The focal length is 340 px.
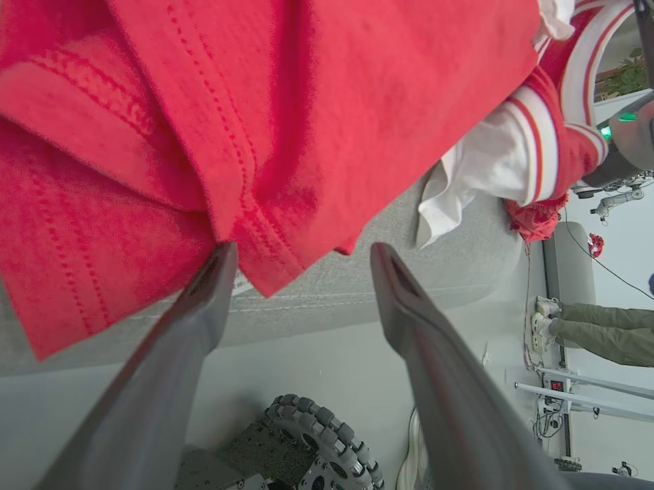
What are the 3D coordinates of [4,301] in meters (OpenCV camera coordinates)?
(-0.082, 0.015, 0.075)

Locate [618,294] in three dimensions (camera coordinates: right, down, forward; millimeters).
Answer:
(2374, 402, 2881)

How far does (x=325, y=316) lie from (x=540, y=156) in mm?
145

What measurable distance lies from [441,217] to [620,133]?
123 mm

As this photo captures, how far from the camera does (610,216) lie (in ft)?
9.507

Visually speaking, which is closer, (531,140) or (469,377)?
(469,377)

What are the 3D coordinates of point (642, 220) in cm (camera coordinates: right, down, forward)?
(248.9, -19.8, 277.4)

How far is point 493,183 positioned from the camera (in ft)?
0.651

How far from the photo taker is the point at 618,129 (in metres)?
0.220

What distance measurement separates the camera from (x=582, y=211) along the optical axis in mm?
3017

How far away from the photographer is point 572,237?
9.788ft

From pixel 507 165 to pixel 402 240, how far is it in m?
0.072

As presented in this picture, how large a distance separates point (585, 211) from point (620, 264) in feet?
1.619

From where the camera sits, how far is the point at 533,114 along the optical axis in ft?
0.589

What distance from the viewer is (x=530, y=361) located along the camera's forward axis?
8.435 feet

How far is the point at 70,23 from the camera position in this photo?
66 millimetres

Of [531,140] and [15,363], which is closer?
[15,363]

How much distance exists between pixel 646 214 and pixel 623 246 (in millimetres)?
297

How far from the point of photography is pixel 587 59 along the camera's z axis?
0.212 metres

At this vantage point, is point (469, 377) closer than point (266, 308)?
Yes

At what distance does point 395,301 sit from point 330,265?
9.2cm
